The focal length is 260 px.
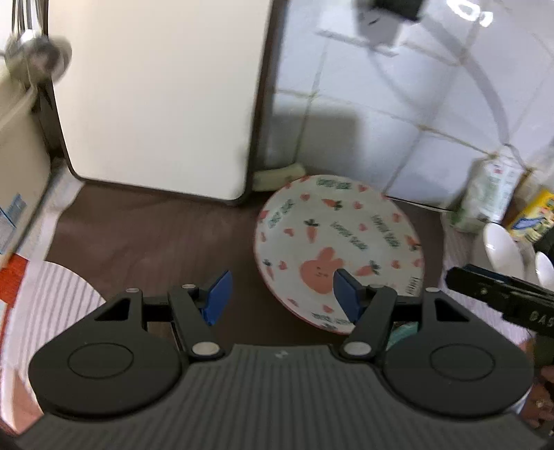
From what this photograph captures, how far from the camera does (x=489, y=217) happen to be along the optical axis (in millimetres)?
318

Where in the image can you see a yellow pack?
(533, 215)

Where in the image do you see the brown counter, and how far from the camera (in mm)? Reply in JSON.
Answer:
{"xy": [156, 235], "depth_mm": 282}

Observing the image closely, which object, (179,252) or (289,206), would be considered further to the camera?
(289,206)

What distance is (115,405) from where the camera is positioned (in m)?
0.035

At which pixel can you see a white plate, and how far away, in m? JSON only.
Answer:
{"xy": [332, 242], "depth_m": 0.304}

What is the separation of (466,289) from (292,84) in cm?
25.9

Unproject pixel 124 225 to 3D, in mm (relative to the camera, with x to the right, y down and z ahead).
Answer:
(-188, 12, 282)

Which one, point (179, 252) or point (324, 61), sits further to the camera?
point (179, 252)

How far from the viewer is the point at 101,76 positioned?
198 mm

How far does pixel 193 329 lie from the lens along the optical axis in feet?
0.230

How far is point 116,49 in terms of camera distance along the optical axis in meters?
0.180

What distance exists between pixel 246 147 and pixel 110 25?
0.199 metres

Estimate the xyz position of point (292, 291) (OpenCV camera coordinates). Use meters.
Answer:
(0.014, 0.076, 0.253)

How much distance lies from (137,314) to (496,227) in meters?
0.451

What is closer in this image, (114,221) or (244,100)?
(244,100)

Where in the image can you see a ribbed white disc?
[52, 298]

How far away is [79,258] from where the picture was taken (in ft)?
0.803

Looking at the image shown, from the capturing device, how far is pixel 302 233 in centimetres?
30.7

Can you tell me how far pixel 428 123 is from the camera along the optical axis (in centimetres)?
27.3

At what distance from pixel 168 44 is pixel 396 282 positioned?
1.117 feet
